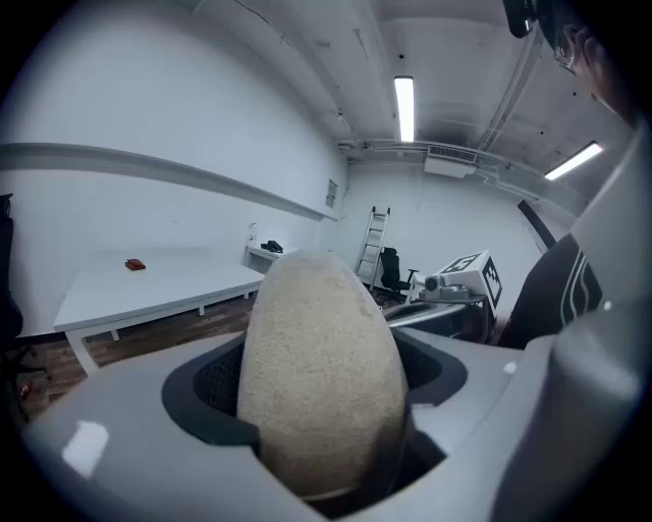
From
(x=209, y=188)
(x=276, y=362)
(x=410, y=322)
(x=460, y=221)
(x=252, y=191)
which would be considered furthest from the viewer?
(x=460, y=221)

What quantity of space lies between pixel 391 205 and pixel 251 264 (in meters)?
2.222

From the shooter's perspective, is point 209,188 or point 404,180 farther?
point 404,180

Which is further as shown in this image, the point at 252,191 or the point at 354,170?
the point at 354,170

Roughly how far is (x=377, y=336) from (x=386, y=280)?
2.398 metres

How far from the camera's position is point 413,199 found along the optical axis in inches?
84.30

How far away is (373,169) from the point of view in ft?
7.574

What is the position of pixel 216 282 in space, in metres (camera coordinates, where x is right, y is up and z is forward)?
(-0.399, -0.081, 0.490)

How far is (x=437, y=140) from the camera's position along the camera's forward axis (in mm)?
1353

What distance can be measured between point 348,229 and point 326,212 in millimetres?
776

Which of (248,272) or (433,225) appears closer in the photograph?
(248,272)

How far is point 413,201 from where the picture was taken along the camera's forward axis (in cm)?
214.4

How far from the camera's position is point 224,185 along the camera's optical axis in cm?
70.5

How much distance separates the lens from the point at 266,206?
98.1 cm

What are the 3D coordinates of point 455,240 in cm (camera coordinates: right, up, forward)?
(200.8, 31.8, 195.0)

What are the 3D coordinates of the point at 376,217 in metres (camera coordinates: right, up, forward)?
(0.815, 0.694, 2.361)

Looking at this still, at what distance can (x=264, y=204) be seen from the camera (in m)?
0.962

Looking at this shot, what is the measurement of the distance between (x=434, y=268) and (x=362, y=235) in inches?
50.24

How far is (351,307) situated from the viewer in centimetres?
7.0

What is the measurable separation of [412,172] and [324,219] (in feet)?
5.787

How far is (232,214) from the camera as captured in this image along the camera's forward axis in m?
0.791

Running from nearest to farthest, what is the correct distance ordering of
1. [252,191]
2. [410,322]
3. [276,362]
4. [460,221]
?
[276,362], [410,322], [252,191], [460,221]

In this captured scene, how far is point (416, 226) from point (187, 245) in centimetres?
264.4
